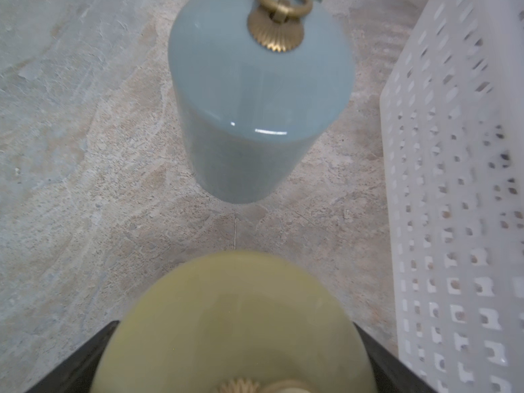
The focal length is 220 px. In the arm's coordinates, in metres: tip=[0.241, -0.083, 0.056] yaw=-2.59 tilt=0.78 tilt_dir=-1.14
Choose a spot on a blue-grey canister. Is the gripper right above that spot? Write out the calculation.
Blue-grey canister: pixel (261, 95)
Going straight down, the gripper lands at: (226, 309)
Gap right in the picture ≈ 0.005 m
Gap up in the picture ≈ 0.077 m
Picture right, in the arm's axes = (cos(yaw), sin(yaw)) = (cos(-2.59), sin(-2.59)) = (-0.852, -0.524)
Picture up, in the arm's axes = (-sin(yaw), cos(yaw)) = (0.524, -0.852)
Move = gap right · picture right + gap up · picture up = 0.005 · (-0.852, -0.524) + 0.077 · (0.524, -0.852) = (0.036, -0.068) m
Goal = tip + move = (0.241, -0.083) + (0.036, -0.068) = (0.277, -0.151) m
Length of the move = √(0.036² + (-0.068)²) = 0.077 m
Lined up (within 0.02 m)? 0.077 ≥ 0.02, so no
